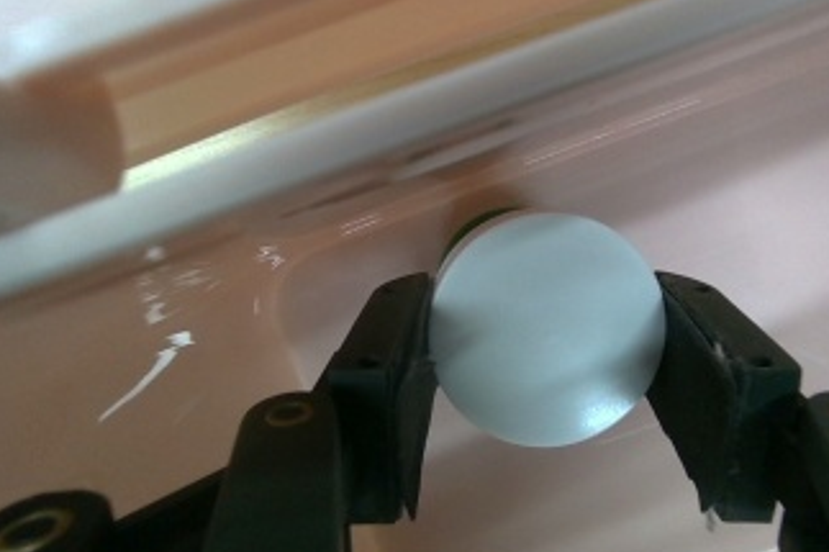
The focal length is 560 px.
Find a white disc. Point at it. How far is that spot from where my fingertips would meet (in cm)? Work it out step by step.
Where the fingertips would meet: pixel (535, 319), depth ≈ 11.4 cm
White disc: pixel (545, 309), depth ≈ 9.2 cm
Forward = object depth - fingertip depth = 9.2 - 11.4 = -2.2 cm
Right of the fingertips ≈ 0.0 cm
Down from the fingertips ≈ -0.3 cm
Distance = sqrt(forward^2 + right^2 + down^2) = sqrt((-2.2)^2 + 0.0^2 + (-0.3)^2) = 2.2 cm
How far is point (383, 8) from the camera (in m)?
0.145
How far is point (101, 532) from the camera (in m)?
0.056
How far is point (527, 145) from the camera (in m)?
0.152
